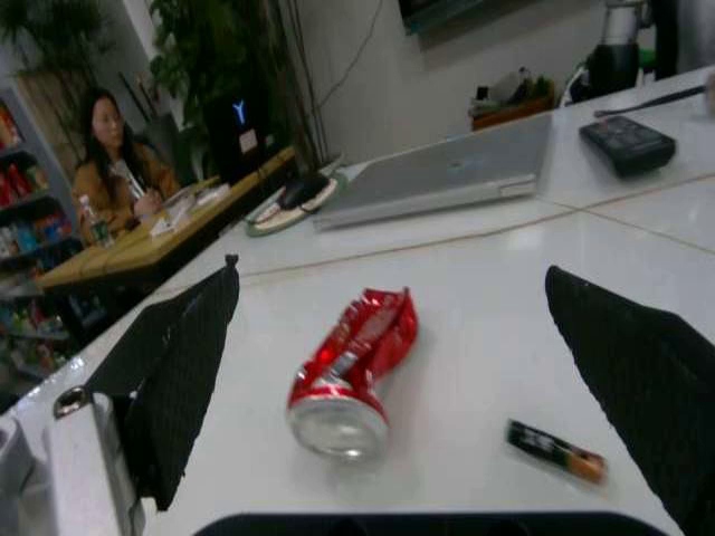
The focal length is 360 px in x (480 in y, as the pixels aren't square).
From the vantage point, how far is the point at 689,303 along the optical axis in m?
0.21

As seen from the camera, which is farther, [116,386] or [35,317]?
[35,317]

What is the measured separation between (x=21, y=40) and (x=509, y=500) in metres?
4.10

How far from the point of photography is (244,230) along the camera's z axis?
74.0 centimetres

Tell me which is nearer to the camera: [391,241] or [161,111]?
[391,241]

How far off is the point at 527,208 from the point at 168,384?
36.7 cm

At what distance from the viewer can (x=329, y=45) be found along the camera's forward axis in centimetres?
250.6

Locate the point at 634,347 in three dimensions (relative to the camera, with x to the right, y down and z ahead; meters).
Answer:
(0.064, 0.013, 0.082)

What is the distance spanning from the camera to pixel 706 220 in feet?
0.84

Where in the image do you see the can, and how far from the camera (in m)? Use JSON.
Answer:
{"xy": [349, 370], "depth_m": 0.208}

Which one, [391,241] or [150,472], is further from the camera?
[391,241]

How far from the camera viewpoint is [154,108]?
3.22 metres

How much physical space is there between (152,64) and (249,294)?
2712 millimetres

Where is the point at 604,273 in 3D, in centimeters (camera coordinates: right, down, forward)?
(18.1, 0.2, 25.8)

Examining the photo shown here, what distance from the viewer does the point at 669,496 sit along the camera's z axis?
76 millimetres

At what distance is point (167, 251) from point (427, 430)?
3.637ft

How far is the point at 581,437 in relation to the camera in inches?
7.12

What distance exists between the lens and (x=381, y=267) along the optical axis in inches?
15.57
